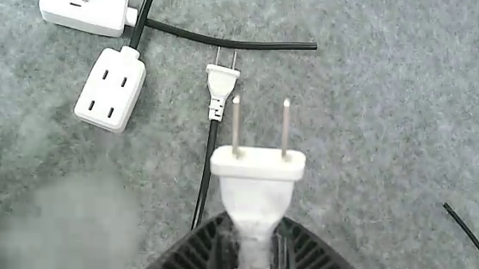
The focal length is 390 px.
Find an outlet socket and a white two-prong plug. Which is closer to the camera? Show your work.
Outlet socket: pixel (108, 89), depth: about 24.7 cm
White two-prong plug: pixel (255, 175), depth: about 11.4 cm
Comparison: 11.4 < 24.7
Answer: white two-prong plug
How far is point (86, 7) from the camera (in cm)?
24.8
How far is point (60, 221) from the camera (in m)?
0.251
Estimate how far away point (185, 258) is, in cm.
10.4
